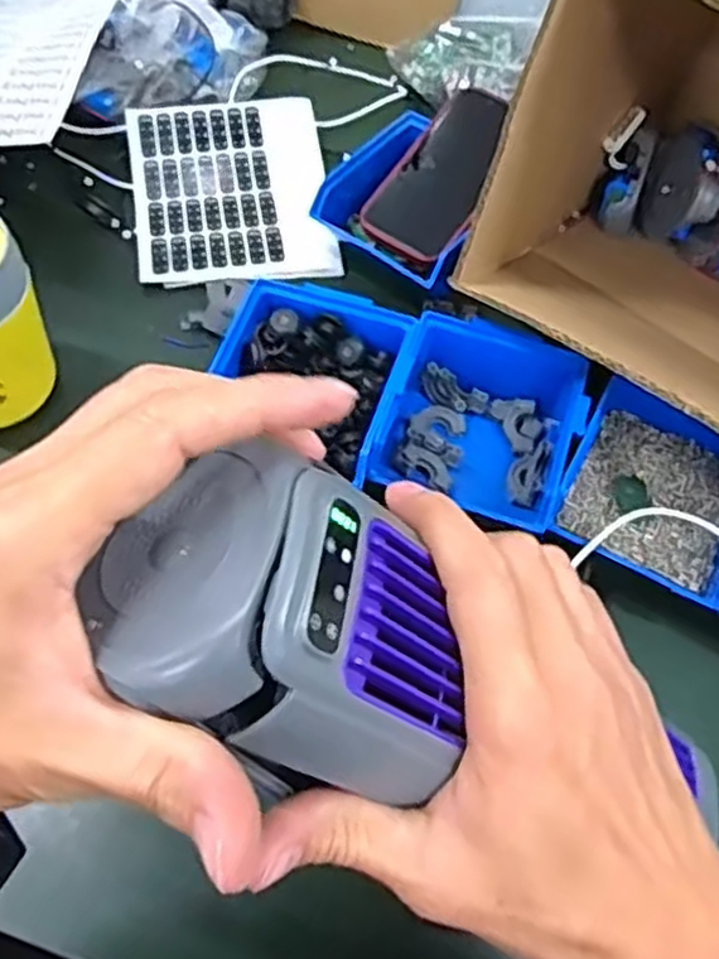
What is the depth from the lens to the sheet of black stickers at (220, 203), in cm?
71.9
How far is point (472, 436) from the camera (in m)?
0.544
